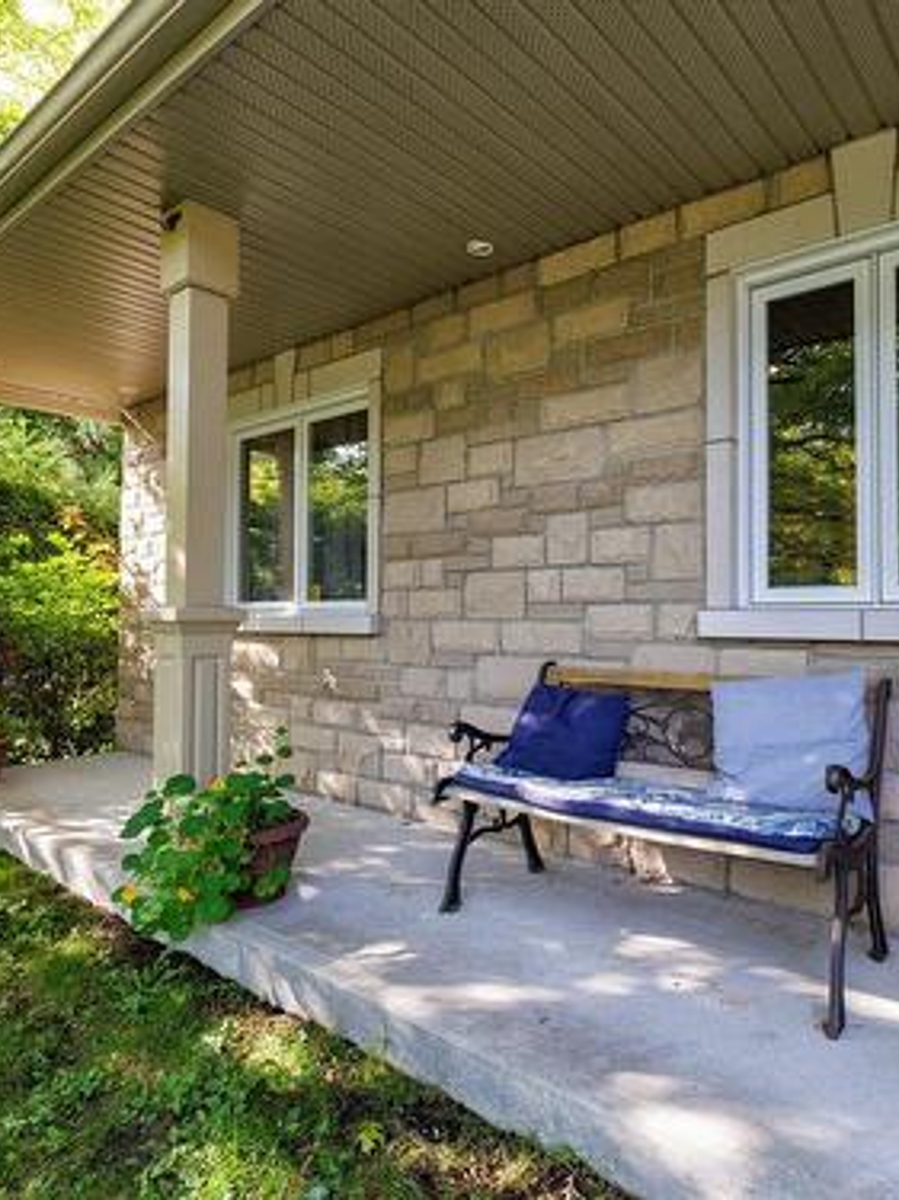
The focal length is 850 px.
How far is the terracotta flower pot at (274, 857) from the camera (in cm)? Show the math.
Edge pixels: (293, 808), (265, 904)
Real size ~ 34.9 cm
Size in the image = sqrt((293 - 265)**2 + (904 - 808)**2) = 100 px
Depth = focal length * real size / size in the image = 850 * 34.9 / 100 = 296.6 cm
